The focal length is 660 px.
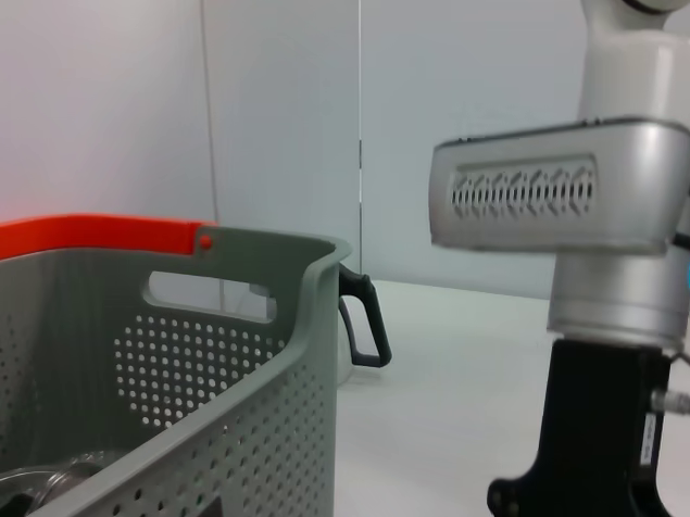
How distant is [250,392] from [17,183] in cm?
28.1

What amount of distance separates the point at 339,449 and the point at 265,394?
243mm

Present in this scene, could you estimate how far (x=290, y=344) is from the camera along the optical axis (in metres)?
0.321

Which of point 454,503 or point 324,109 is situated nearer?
point 454,503

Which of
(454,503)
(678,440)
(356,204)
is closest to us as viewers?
(454,503)

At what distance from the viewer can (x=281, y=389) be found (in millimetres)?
316

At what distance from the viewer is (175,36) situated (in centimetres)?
58.0

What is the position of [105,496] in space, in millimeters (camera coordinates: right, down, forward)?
(-77, 77, 213)

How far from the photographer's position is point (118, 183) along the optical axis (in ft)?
1.767

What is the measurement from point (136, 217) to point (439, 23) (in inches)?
22.92

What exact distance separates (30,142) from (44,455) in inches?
8.86

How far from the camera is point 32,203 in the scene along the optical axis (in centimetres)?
47.0

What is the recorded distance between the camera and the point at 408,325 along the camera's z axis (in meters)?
0.792

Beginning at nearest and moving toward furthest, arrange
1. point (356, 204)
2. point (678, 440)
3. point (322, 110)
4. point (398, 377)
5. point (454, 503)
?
point (454, 503) < point (678, 440) < point (398, 377) < point (322, 110) < point (356, 204)

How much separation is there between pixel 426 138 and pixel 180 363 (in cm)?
57.1

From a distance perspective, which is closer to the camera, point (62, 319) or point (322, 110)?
point (62, 319)

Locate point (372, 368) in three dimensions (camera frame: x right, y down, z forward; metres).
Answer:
(0.028, 0.112, 0.671)

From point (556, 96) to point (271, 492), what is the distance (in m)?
0.695

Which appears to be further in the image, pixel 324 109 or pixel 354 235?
pixel 354 235

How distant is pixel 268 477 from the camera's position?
12.49 inches

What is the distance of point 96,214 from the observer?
1.567ft

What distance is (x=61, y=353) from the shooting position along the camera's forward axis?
48.2 cm

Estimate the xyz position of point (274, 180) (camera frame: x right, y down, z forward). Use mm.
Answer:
(-80, -88, 750)
